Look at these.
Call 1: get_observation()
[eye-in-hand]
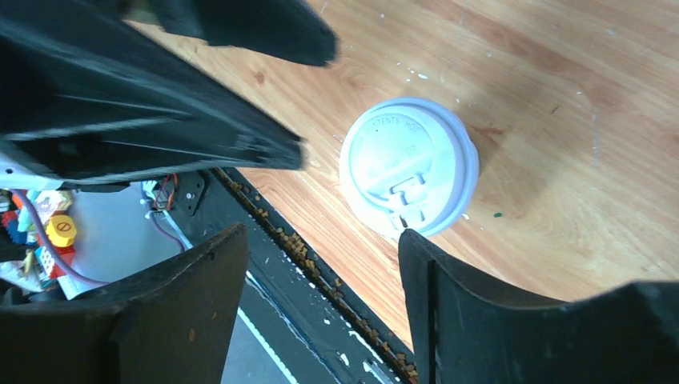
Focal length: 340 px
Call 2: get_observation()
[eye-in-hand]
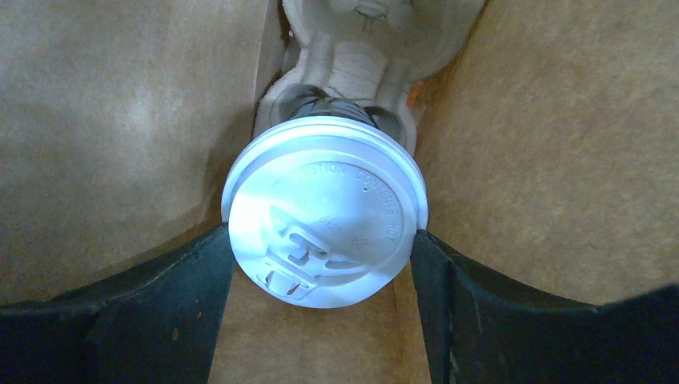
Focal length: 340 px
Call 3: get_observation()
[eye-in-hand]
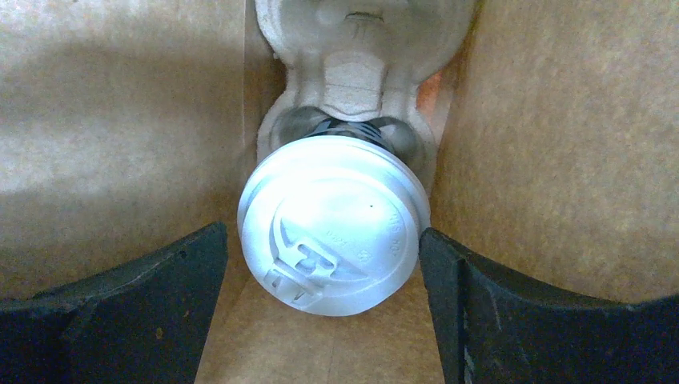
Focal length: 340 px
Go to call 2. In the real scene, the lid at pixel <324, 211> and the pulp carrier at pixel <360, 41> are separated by 0.12 meters, point to point.
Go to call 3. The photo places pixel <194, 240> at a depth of 0.12 meters.
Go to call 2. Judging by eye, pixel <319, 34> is 0.21 meters from the camera.
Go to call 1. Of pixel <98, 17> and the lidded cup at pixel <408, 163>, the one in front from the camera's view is pixel <98, 17>.
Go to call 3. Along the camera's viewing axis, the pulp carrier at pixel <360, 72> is 0.19 meters out.
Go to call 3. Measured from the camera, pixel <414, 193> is 0.14 meters away.
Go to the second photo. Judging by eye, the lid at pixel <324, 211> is 0.13 meters from the camera.
